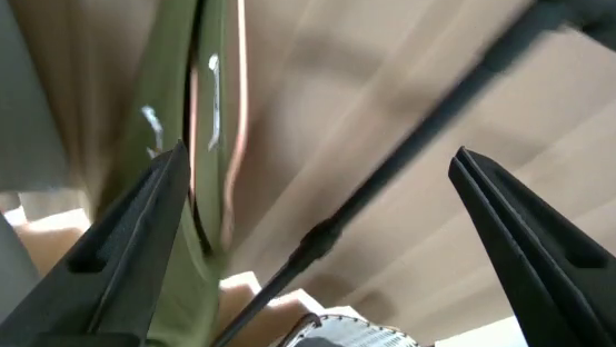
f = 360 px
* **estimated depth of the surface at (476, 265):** 91.6 centimetres
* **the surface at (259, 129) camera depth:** 66.4 centimetres
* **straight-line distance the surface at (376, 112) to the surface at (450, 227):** 37.0 centimetres
